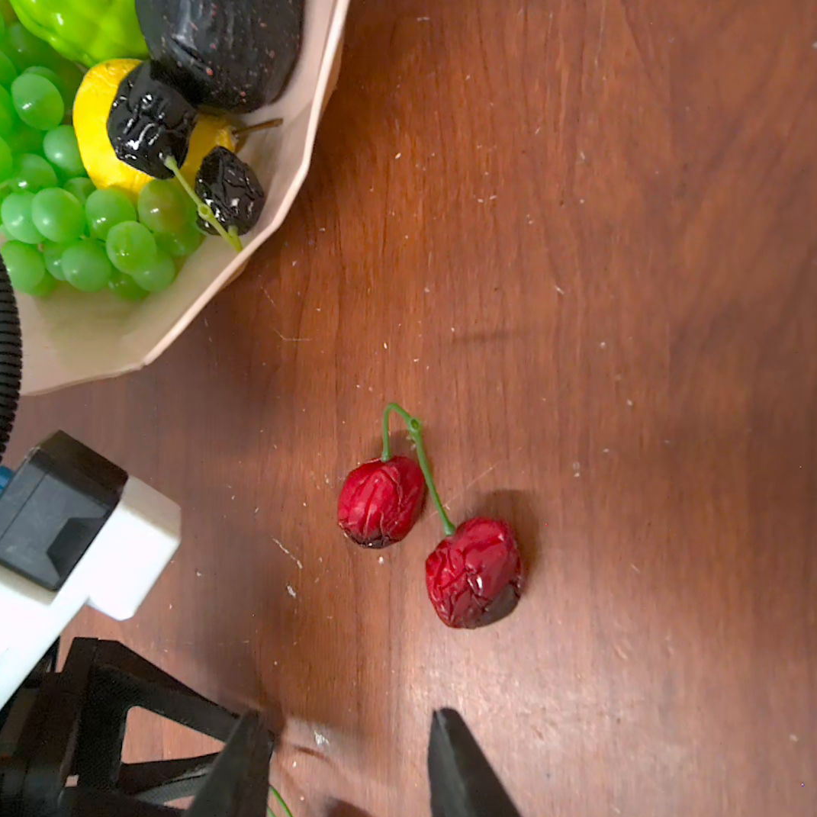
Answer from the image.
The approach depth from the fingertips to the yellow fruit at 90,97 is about 16.8 centimetres.
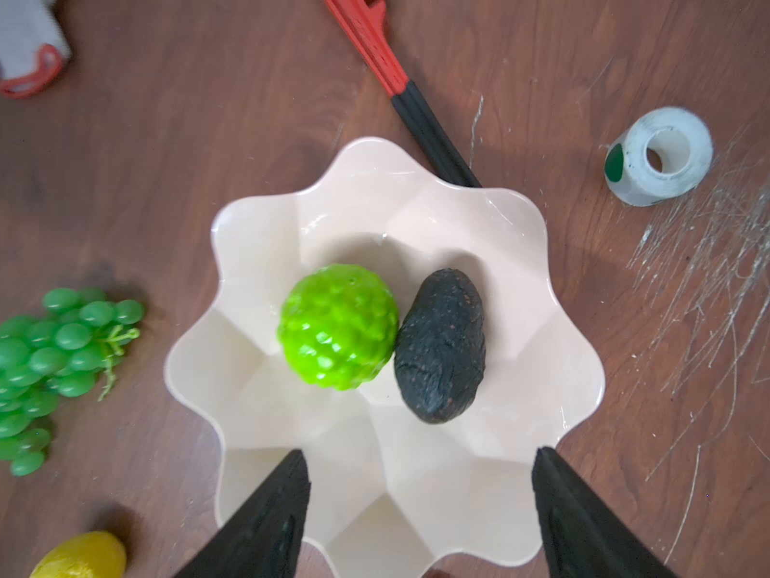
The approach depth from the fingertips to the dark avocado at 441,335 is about 9.6 centimetres.
